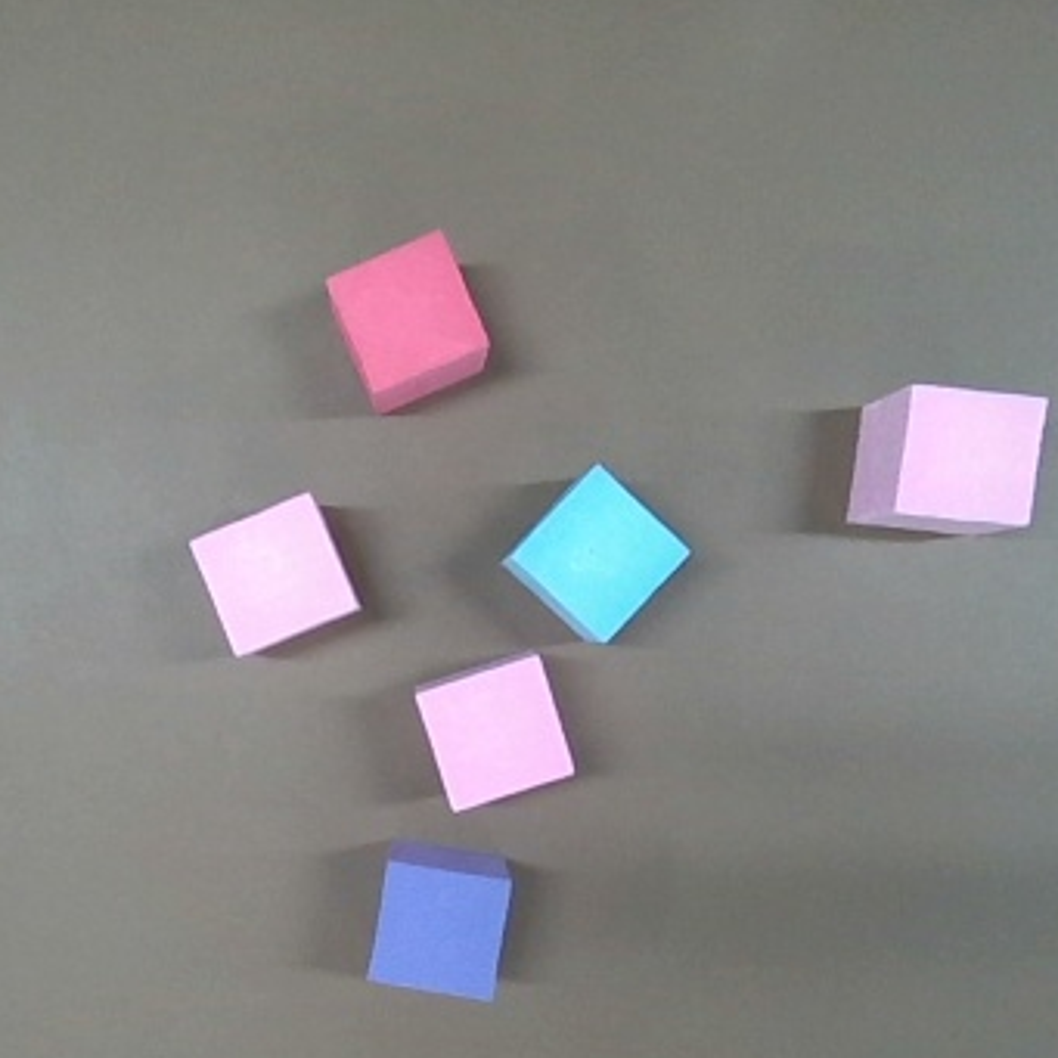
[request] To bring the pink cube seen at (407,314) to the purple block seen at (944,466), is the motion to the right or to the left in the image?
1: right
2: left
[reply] 1: right
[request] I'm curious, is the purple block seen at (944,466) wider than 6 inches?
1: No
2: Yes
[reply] 1: No
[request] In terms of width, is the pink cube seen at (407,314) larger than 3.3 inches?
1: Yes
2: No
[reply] 2: No
